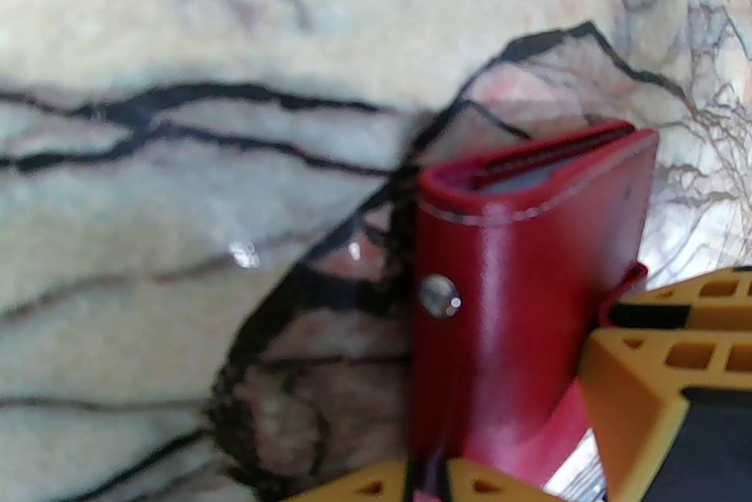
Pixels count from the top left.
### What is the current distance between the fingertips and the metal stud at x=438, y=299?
4.2 centimeters.

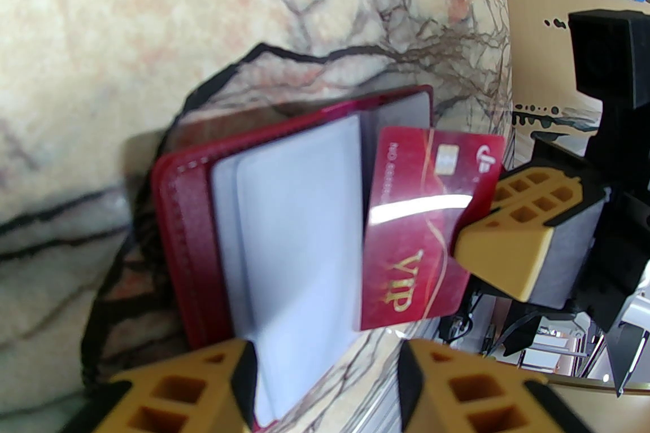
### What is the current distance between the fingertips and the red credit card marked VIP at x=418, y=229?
6.4 centimeters.

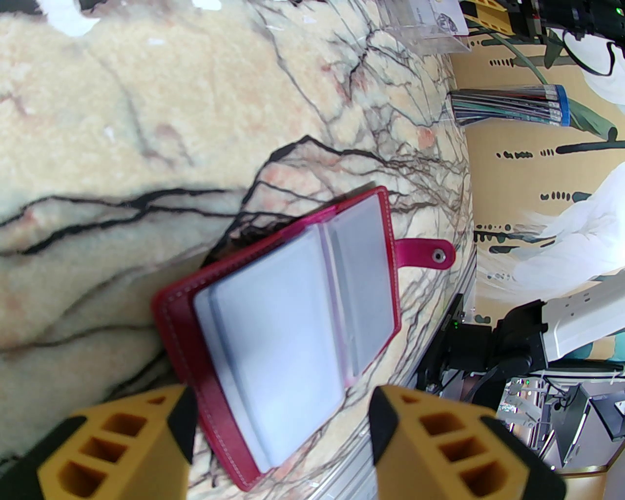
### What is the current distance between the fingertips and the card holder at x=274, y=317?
3.1 centimeters.

